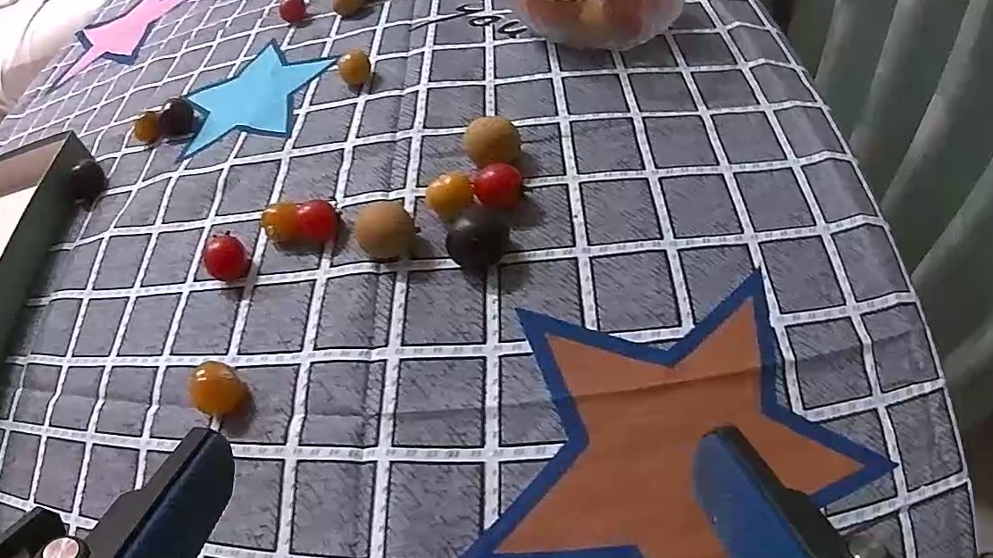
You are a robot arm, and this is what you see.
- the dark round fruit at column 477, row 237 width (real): 2.5 centimeters.
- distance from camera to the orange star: 17.2 centimeters.
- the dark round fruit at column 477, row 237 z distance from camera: 22.3 centimeters.
